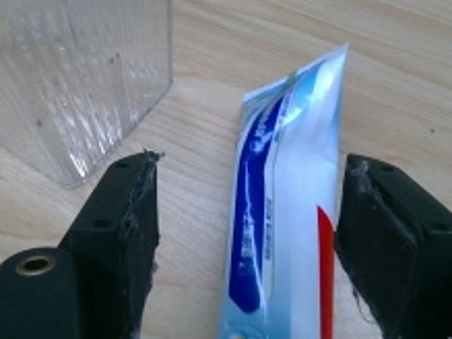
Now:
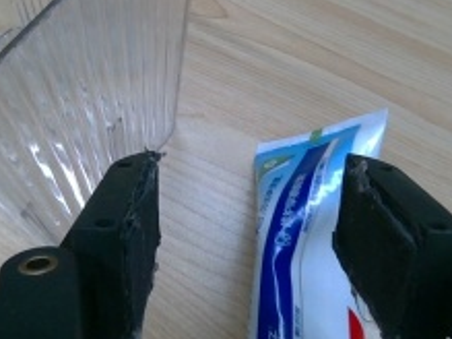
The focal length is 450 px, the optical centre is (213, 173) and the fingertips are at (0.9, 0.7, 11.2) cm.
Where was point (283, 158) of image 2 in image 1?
[263, 97]
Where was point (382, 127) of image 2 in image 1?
[342, 58]
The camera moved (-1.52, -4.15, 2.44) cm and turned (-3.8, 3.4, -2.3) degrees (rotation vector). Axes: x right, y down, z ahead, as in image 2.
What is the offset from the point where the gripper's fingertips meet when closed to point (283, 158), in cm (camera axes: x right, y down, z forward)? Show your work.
Same point in image 1: (263, 97)
Lens distortion: small
Corrected for the turn = (263, 97) rotated by (3.8, -3.4, 2.3) degrees = (240, 68)
Parallax in y = 68 - 158 = -90 px
Pixels from centre = 68 - 173 = -105 px
Depth = (focal length * move down - pixels from centre * move ahead) / parallax = (450 * (-4.15) - (-105) * 2.44) / (-90) = (-1867.5 - (-256.2)) / (-90) = -1611.3 / (-90) = 17.9 cm
Right of the camera = (x - centre x) * depth / focal length = (283 - 213) * 17.9 / 450 = 2.8 cm
Down from the camera = (y - centre y) * depth / focal length = (158 - 173) * 17.9 / 450 = -0.6 cm
Offset = (right, down, depth) - fingertips = (2.8, -0.6, 17.9) - (0.9, 0.7, 11.2) = (1.9, -1.3, 6.7) cm
Would closing now pinch that exact spot? no
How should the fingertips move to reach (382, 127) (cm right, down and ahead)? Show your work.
Same point in image 1: (342, 58)
Lens distortion: small
Corrected for the turn = (342, 58) rotated by (3.8, -3.4, 2.3) degrees = (321, 32)
Parallax in y = 32 - 127 = -95 px
Pixels from centre = 32 - 173 = -141 px
Depth = (focal length * move down - pixels from centre * move ahead) / parallax = (450 * (-4.15) - (-141) * 2.44) / (-95) = (-1867.5 - (-344.04)) / (-95) = -1523.46 / (-95) = 16.0 cm
Right of the camera = (x - centre x) * depth / focal length = (382 - 213) * 16.0 / 450 = 6.0 cm
Down from the camera = (y - centre y) * depth / focal length = (127 - 173) * 16.0 / 450 = -1.6 cm
Offset = (right, down, depth) - fingertips = (6.0, -1.6, 16.0) - (0.9, 0.7, 11.2) = (5.1, -2.3, 4.8) cm
Would closing now pinch that exact spot? no
